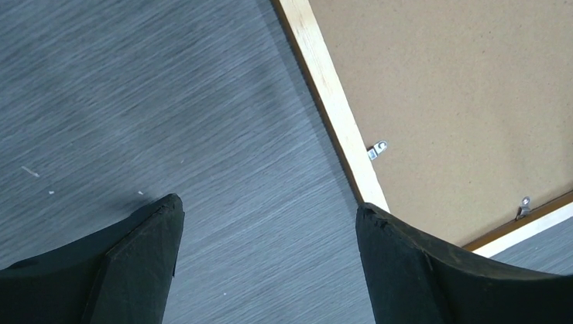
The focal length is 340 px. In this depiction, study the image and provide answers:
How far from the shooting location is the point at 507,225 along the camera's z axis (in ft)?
0.927

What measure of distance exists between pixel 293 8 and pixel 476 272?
16.4 centimetres

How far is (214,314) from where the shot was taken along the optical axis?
273 mm

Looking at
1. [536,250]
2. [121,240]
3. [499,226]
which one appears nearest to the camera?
[121,240]

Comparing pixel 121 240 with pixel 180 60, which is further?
pixel 180 60

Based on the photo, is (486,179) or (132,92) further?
(486,179)

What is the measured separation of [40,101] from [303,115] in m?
0.161

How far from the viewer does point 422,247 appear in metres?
0.090

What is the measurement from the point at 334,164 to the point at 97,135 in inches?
6.31

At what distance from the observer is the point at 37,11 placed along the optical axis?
177mm

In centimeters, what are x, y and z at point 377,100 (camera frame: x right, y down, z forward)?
(6.1, -4.1, 22.7)

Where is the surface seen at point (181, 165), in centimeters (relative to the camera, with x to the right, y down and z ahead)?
(-7.1, 0.2, 22.3)

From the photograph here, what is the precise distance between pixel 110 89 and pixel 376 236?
0.572 feet

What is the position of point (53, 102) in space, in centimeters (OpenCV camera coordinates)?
(-14.0, -3.6, 19.5)

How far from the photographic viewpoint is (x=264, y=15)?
201 millimetres

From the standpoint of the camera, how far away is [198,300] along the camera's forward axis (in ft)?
0.868

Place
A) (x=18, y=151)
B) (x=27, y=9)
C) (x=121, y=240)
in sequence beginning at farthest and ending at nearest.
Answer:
(x=18, y=151) → (x=27, y=9) → (x=121, y=240)

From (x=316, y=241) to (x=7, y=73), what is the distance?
0.230 metres

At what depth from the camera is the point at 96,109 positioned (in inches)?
7.90

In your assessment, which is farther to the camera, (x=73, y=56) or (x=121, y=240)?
(x=73, y=56)

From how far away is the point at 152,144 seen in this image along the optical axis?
8.45 inches

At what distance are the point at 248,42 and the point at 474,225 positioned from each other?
233mm

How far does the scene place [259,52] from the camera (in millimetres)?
207
